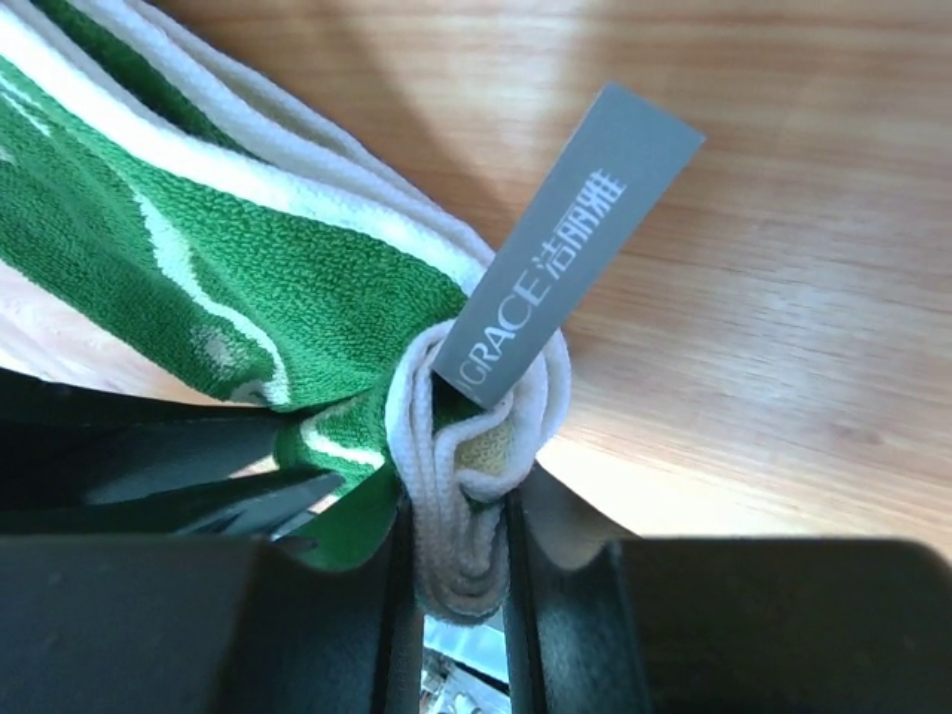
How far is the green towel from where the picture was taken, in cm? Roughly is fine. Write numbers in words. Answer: Ten centimetres
